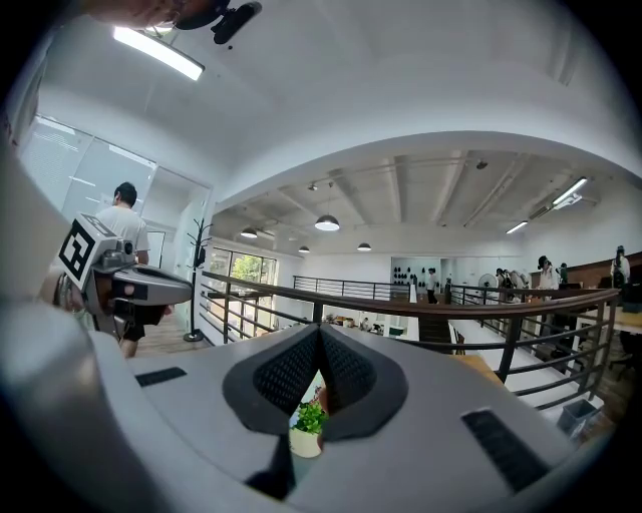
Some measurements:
### Depth reading at point 190,340?
A. 1.57 m B. 0.79 m C. 3.13 m D. 6.22 m
A. 1.57 m

### Quick one: depth of point 256,186?
A. 1.77 m B. 5.60 m C. 3.15 m
A. 1.77 m

### depth check: point 330,134 vs point 398,134, which is farther
A. point 398,134 B. point 330,134
B. point 330,134

### Along the viewing direction, how far away is point 207,205?
A. 2.05 m B. 9.45 m C. 4.40 m
A. 2.05 m

